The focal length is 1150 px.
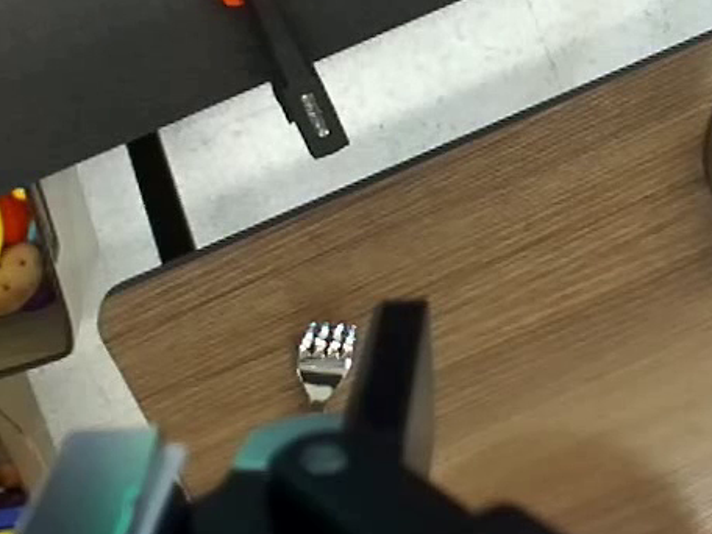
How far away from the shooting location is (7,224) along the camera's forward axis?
1.094 meters

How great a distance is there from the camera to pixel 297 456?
0.381 ft

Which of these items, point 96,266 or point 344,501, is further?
point 96,266

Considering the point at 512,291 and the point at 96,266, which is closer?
the point at 512,291

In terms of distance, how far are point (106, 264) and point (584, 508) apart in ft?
2.523

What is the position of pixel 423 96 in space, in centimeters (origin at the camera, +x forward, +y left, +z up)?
(133.8, -8.0, 20.0)

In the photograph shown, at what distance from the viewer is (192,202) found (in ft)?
4.403

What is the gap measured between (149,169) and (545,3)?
51.0 centimetres

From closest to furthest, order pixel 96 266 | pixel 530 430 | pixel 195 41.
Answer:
pixel 195 41, pixel 530 430, pixel 96 266

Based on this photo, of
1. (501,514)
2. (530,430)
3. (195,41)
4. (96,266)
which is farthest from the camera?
(96,266)

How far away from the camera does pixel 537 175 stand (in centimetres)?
58.4

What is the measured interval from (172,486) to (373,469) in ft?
0.062

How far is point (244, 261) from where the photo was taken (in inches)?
22.79

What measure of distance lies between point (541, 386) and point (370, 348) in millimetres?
501

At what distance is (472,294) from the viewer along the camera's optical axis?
0.601 m

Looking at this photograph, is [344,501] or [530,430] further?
[530,430]

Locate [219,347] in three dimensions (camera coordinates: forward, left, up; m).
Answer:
(0.593, 0.066, -0.040)

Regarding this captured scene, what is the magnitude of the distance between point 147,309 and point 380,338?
1.472 ft

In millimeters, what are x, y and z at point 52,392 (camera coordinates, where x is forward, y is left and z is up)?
(1297, 314, -132)

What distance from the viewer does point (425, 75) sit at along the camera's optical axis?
1.330 metres

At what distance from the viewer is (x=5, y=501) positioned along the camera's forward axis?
1192 mm

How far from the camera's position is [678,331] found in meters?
0.631

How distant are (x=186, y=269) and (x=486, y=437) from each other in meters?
0.189
